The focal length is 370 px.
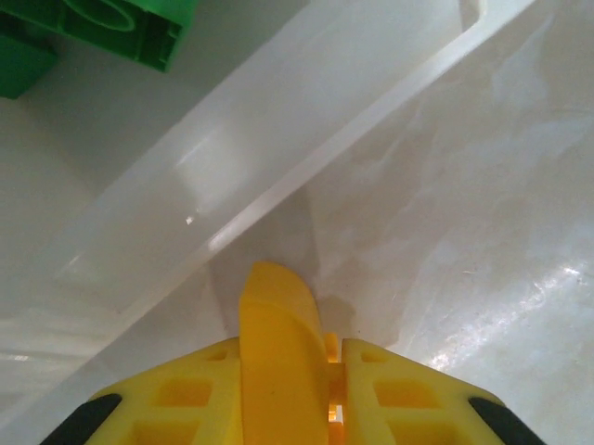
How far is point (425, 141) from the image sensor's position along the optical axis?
99 millimetres

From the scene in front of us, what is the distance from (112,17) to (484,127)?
0.093 m

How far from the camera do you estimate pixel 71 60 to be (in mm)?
102

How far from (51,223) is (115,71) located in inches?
1.94

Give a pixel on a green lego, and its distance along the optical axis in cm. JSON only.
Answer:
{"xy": [111, 28], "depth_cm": 7.6}

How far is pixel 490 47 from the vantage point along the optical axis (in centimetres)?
9.4

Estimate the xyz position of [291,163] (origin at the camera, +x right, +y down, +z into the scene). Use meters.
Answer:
(0.000, -0.010, 0.062)

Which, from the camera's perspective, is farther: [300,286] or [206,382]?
[300,286]

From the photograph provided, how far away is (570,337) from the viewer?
10.4cm

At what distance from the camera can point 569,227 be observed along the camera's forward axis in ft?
0.324

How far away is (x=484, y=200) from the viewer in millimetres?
100

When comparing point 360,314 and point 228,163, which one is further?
point 360,314

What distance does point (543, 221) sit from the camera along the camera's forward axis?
0.326ft

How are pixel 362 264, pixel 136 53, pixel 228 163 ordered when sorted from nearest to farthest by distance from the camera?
pixel 228 163
pixel 136 53
pixel 362 264

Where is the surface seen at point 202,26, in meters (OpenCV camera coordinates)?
(-0.024, -0.053, 0.097)

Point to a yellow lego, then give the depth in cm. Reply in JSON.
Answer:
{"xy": [278, 334], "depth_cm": 7.7}

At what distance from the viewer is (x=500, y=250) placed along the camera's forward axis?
0.102 metres

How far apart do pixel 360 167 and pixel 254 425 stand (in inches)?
2.72

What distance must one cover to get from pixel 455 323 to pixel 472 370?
1.6 centimetres
